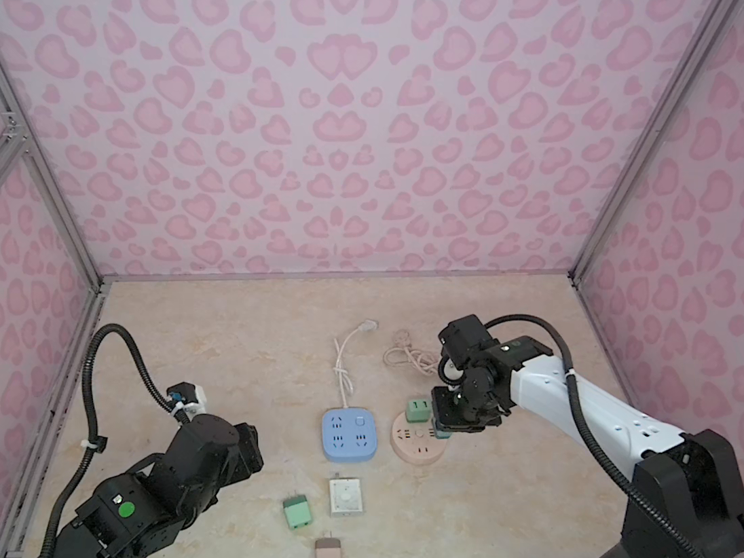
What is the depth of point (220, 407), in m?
1.009
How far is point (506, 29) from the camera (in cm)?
85.7
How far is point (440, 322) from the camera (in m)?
1.142
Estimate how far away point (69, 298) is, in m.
1.184
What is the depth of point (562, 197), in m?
1.106
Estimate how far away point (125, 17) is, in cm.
83.7
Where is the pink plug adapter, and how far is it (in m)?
(327, 552), 0.818 m
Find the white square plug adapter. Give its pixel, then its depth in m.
(345, 493), 0.867 m
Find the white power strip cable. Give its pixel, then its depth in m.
(370, 326), 1.112 m
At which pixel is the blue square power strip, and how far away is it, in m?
(349, 434), 0.933 m
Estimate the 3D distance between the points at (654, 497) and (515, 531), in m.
0.460
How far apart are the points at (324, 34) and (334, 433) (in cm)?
69.6
